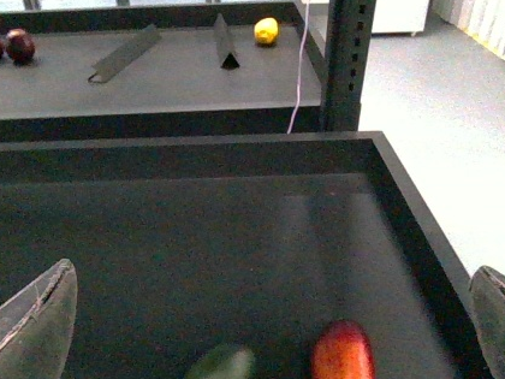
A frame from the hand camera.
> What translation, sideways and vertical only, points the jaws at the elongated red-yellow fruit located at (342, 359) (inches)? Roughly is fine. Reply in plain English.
Before approaching the elongated red-yellow fruit located at (342, 359), the arm must first move 4 inches right and 13 inches down.
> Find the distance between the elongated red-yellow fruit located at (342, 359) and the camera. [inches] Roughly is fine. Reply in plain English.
The depth of the elongated red-yellow fruit located at (342, 359) is 19 inches.
